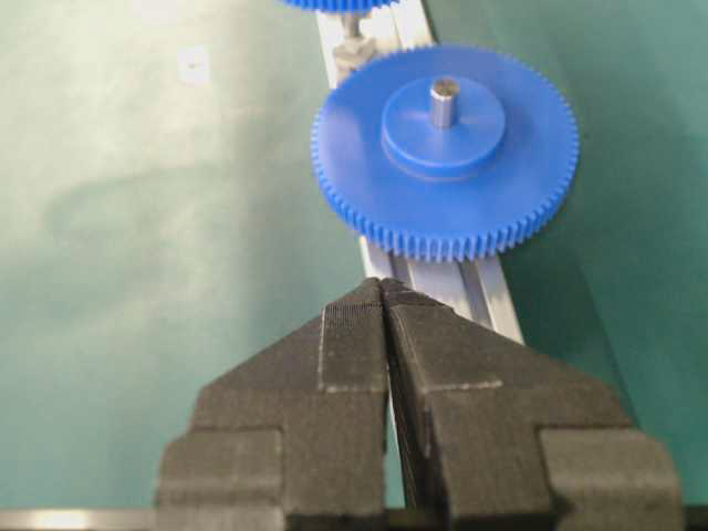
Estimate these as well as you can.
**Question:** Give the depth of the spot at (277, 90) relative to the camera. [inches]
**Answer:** approx. 17.9 inches

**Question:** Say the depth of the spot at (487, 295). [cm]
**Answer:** approx. 34.1 centimetres

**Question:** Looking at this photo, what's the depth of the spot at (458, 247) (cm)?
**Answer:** approx. 30.8 centimetres

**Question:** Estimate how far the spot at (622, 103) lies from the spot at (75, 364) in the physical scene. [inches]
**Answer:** approx. 13.4 inches

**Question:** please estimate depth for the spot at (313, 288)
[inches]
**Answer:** approx. 14.9 inches

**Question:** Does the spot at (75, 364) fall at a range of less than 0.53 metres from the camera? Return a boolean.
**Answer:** true

